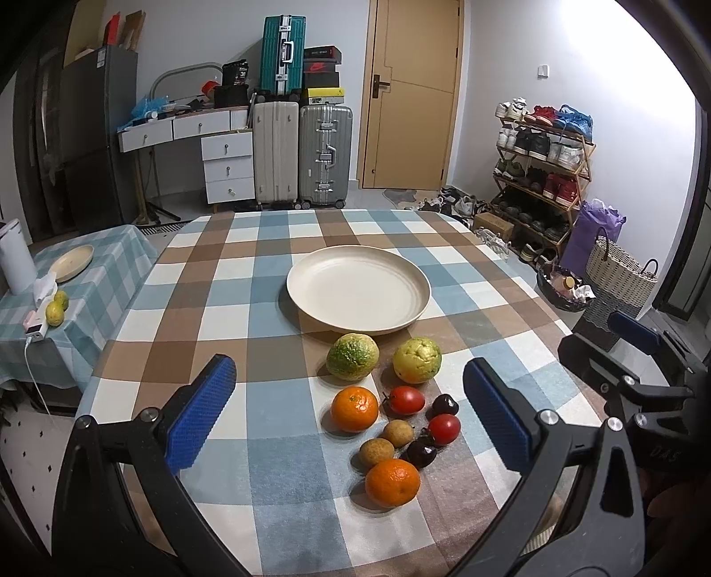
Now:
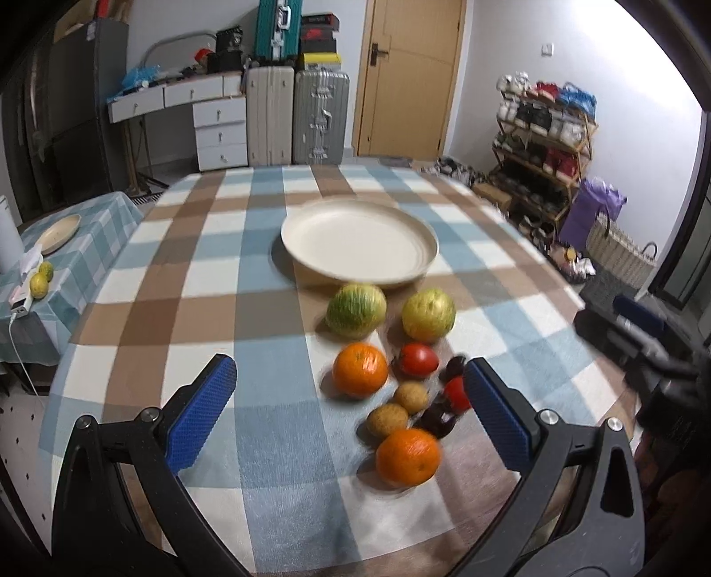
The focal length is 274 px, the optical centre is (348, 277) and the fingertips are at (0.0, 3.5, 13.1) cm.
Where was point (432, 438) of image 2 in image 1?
[413, 467]
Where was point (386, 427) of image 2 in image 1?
[375, 457]
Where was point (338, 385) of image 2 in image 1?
[336, 421]
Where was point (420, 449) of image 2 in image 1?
[401, 476]
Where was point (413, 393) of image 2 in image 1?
[399, 429]
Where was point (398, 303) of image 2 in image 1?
[391, 348]
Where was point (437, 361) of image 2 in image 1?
[423, 401]
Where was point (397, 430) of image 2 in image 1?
[384, 460]
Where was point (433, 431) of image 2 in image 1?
[416, 461]
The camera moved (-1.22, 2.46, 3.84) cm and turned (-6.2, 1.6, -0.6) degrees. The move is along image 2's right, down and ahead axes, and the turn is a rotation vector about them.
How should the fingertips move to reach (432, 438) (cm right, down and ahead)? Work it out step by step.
Match in image 1: (413, 467)
Lens distortion: large, but it has little effect on this depth
With the camera's turn undone = (413, 467) rotated by (6.2, -1.6, 0.6) degrees = (399, 426)
Parallax in x = 399 - 432 = -33 px
Pixels from centre = 399 - 348 = 51 px
Depth = (focal length · move right - pixels from centre · move ahead) / parallax = (274 · (-1.22) - 51 · 3.84) / (-33) = (-334.28 - 195.84) / (-33) = -530.12 / (-33) = 16.1 cm
Right of the camera ≈ 5.9 cm
Down from the camera ≈ 11.3 cm
From the fingertips = (right, down, depth) - fingertips = (5.9, 11.3, 16.1) - (0.0, 3.5, 13.1) = (5.9, 7.8, 3.0) cm
Between the fingers? no
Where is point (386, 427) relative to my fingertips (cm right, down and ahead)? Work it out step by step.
Match in image 1: (375, 457)
Lens distortion: large, but it has little effect on this depth
With the camera's turn undone = (375, 457) rotated by (6.2, -1.6, 0.6) degrees = (364, 417)
Parallax in x = 364 - 386 = -22 px
Pixels from centre = 364 - 348 = 16 px
Depth = (focal length · move right - pixels from centre · move ahead) / parallax = (274 · (-1.22) - 16 · 3.84) / (-22) = (-334.28 - 61.44) / (-22) = -395.72 / (-22) = 18.0 cm
Right of the camera ≈ 2.8 cm
Down from the camera ≈ 11.1 cm
From the fingertips = (right, down, depth) - fingertips = (2.8, 11.1, 18.0) - (0.0, 3.5, 13.1) = (2.8, 7.6, 4.9) cm
Between the fingers? no
